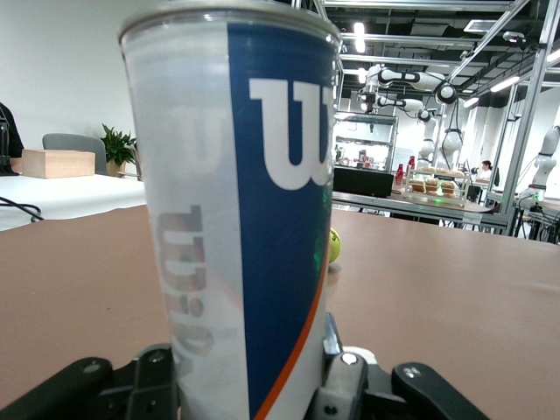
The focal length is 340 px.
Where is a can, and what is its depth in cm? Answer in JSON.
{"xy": [232, 201], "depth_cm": 8.0}
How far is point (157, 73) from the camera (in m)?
0.076
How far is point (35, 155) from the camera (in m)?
1.177
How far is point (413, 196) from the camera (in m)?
1.910
